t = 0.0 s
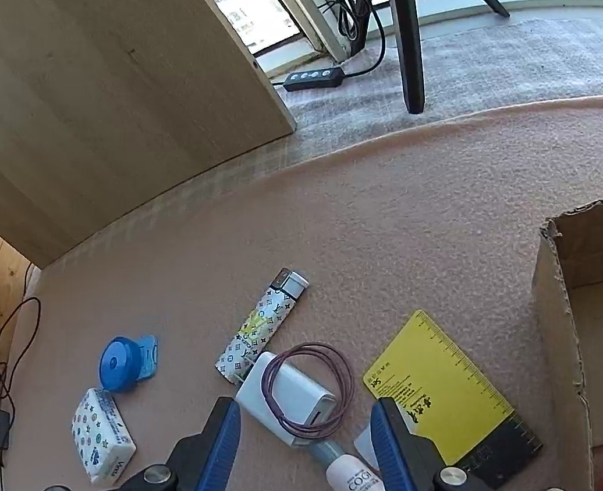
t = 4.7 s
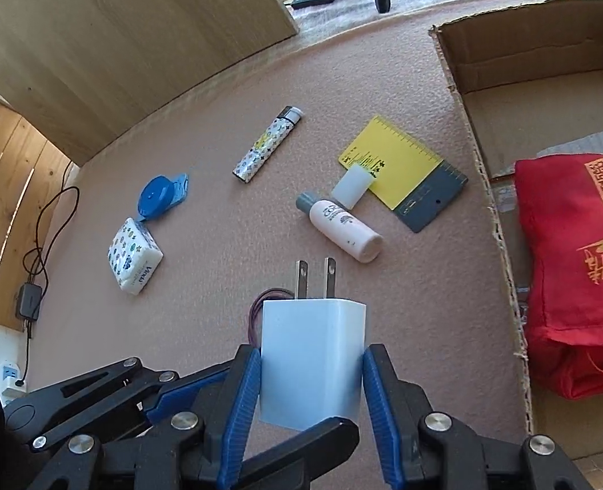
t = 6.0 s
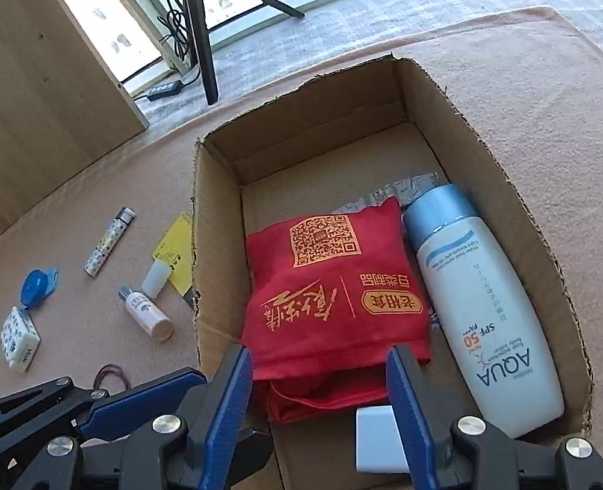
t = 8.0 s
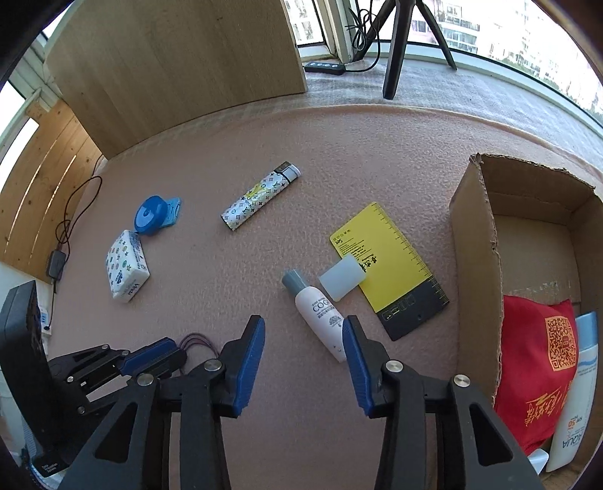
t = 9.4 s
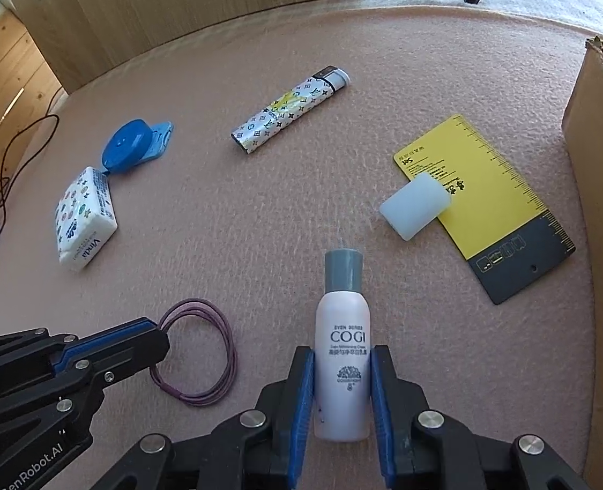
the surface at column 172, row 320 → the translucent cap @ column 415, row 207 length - 5 inches
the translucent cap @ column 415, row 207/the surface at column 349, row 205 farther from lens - the surface at column 349, row 205
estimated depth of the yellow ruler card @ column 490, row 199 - 5 inches
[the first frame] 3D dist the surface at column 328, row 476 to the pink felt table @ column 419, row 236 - 6 inches
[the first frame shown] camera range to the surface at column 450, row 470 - 3 inches
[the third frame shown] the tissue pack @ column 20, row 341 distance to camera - 13 inches
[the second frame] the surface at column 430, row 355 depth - 7 inches
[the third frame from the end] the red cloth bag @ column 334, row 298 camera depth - 7 inches
